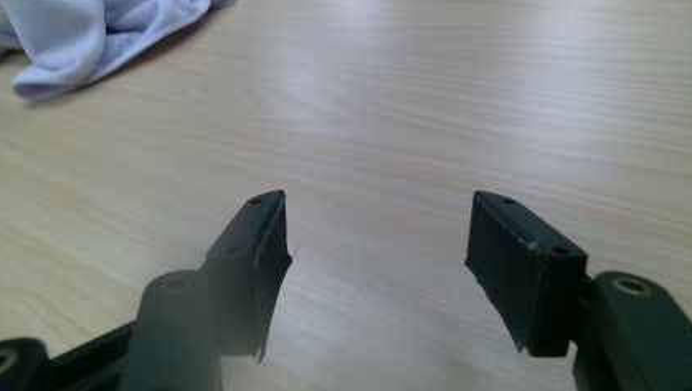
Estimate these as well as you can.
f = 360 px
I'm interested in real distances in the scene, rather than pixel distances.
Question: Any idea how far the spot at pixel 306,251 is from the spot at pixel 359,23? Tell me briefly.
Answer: That's roughly 8.3 inches.

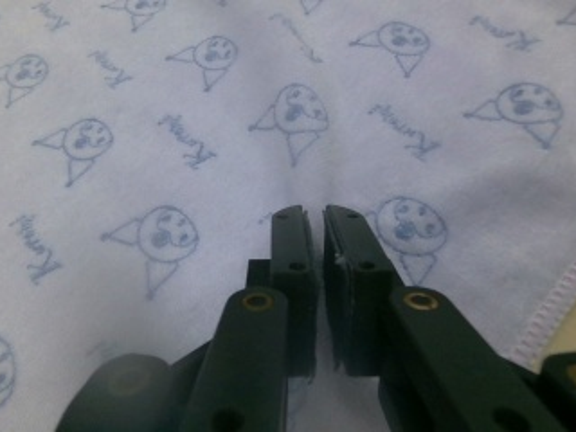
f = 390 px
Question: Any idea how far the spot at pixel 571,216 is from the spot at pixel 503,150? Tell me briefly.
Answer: That's roughly 1.3 inches.

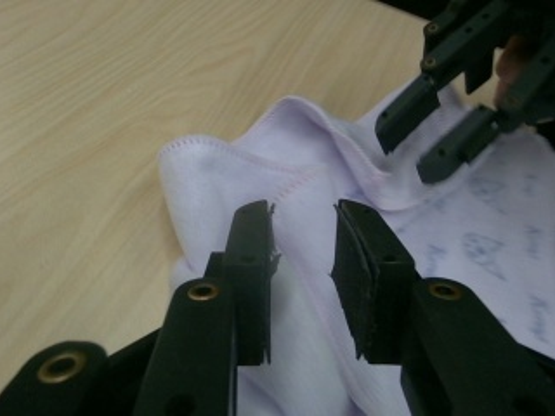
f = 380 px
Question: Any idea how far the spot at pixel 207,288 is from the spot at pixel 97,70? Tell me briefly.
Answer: That's roughly 9.5 inches.

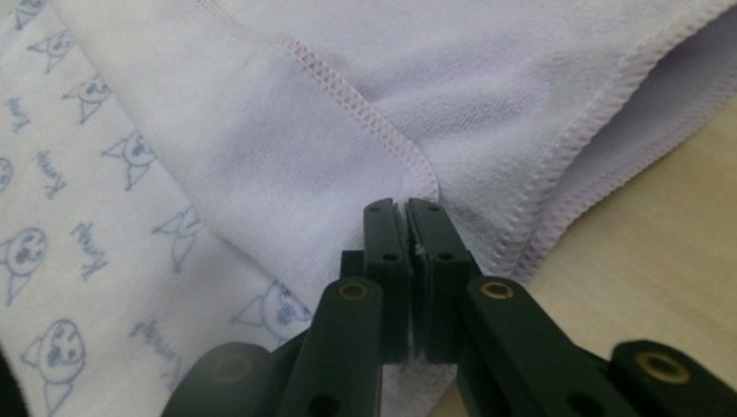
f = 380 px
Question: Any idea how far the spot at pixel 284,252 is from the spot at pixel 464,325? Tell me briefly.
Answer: That's roughly 2.6 inches.

